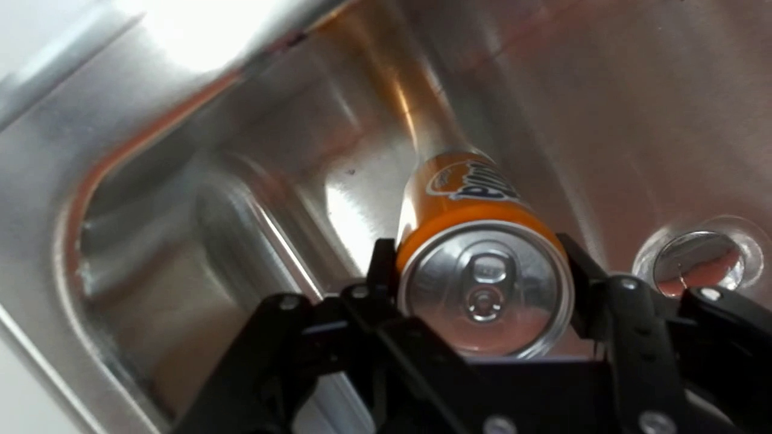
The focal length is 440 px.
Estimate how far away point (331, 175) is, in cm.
23.1
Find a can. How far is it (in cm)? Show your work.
Position in the image: (486, 285)
Edge pixels: (397, 251), (565, 257)
Apparent span = √((565 − 397)² + (257 − 251)²) = 168 px
Real span ≈ 5.1 cm
Distance from the camera = focal length × real span / apparent span = 440 × 5.1 / 168 = 13.4 cm
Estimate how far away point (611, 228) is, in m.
0.23
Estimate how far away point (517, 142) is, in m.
0.23
